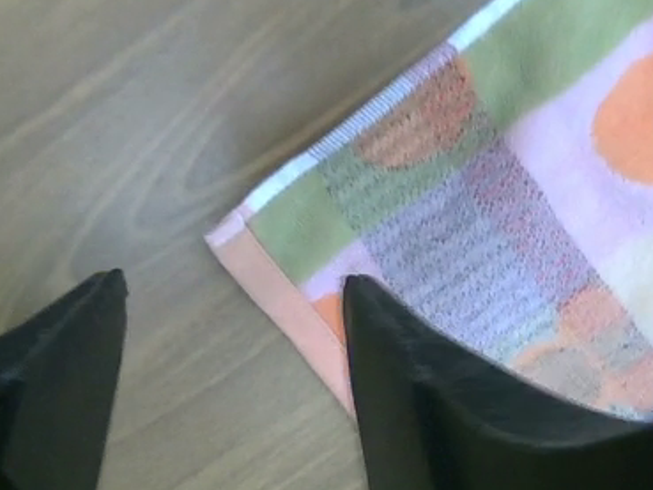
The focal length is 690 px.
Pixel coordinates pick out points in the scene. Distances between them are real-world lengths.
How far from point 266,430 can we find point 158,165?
0.109m

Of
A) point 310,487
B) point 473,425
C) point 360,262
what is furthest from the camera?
point 310,487

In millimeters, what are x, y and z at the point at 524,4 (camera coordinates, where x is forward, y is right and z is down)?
(230, 65, -79)

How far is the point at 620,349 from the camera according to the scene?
0.261 metres

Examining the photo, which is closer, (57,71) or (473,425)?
(473,425)

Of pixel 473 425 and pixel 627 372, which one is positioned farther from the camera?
pixel 627 372

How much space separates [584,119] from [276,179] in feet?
0.348

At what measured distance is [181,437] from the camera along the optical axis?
0.881 ft

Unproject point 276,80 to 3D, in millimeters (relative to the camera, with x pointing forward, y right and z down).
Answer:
(235, -17, -57)

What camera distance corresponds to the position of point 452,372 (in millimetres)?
93

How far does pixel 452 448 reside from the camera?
0.073m

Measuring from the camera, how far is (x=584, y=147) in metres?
0.242

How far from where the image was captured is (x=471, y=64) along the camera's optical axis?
0.235 m

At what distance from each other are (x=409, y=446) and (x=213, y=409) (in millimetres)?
186

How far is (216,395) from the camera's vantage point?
0.264m

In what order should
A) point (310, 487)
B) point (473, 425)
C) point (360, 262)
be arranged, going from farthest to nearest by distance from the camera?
point (310, 487), point (360, 262), point (473, 425)

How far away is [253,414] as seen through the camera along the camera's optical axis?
0.266 meters

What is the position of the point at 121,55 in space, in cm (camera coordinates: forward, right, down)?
(23.2, -7.1, -6.6)

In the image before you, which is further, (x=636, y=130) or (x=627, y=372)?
(x=627, y=372)

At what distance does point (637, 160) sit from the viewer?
0.798 feet

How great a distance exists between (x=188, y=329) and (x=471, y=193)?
114mm

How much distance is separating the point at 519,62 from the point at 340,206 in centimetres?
7.7
